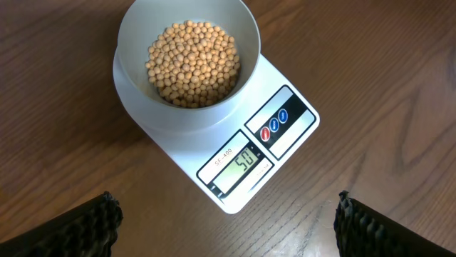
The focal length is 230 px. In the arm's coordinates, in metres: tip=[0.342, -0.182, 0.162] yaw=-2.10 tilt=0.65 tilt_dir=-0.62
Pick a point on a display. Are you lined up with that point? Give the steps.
Display: at (244, 160)
Spot straight below the gripper: (218, 187)
Offset right in the picture ~ 0.028 m
Offset up in the picture ~ 0.028 m
Picture right, in the arm's axes = (cos(yaw), sin(yaw)) = (cos(-2.10), sin(-2.10)) = (-0.505, -0.863)
Picture up, in the arm's axes = (-sin(yaw), cos(yaw)) = (0.863, -0.505)
Move = offset right * picture right + offset up * picture up = 0.028 * (-0.505, -0.863) + 0.028 * (0.863, -0.505) = (0.010, -0.038) m
New position = tip + move = (0.342, -0.182) + (0.010, -0.038) = (0.352, -0.220) m
Length of the move = sqrt(0.010**2 + (-0.038)**2) = 0.039 m
Lined up (within 0.02 m)? 0.039 >= 0.02, so no
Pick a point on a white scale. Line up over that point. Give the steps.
White scale: at (230, 153)
Spot straight below the gripper: (218, 187)
Offset right in the picture ~ 0.012 m
Offset up in the picture ~ 0.035 m
Picture right, in the arm's axes = (cos(yaw), sin(yaw)) = (cos(-2.10), sin(-2.10)) = (-0.505, -0.863)
Picture up, in the arm's axes = (-sin(yaw), cos(yaw)) = (0.863, -0.505)
Move = offset right * picture right + offset up * picture up = 0.012 * (-0.505, -0.863) + 0.035 * (0.863, -0.505) = (0.024, -0.028) m
New position = tip + move = (0.342, -0.182) + (0.024, -0.028) = (0.366, -0.210) m
Length of the move = sqrt(0.024**2 + (-0.028)**2) = 0.037 m
Lined up before the move (within 0.02 m)? 0.037 >= 0.02, so no
